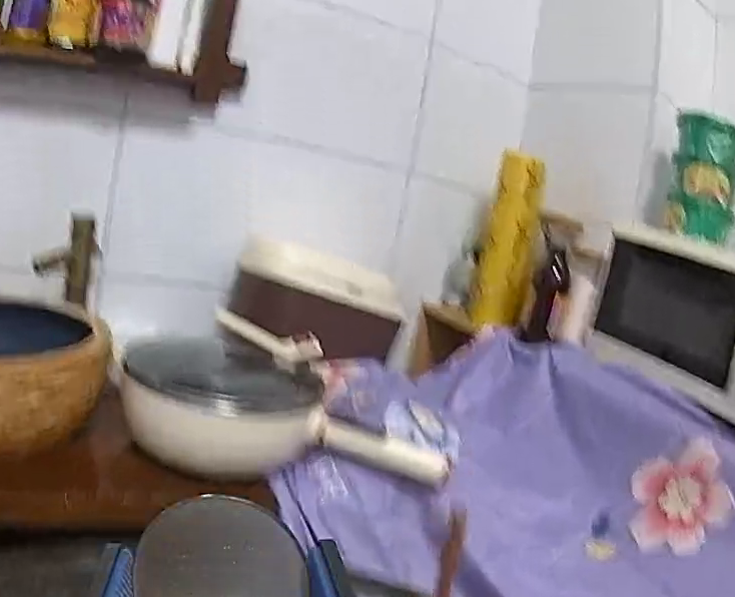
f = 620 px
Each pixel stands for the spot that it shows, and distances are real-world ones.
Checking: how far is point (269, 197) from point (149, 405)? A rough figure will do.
558 mm
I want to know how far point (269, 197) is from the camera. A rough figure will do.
1164 mm
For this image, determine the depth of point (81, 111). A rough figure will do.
953 mm
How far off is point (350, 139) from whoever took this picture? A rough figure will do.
1221 mm
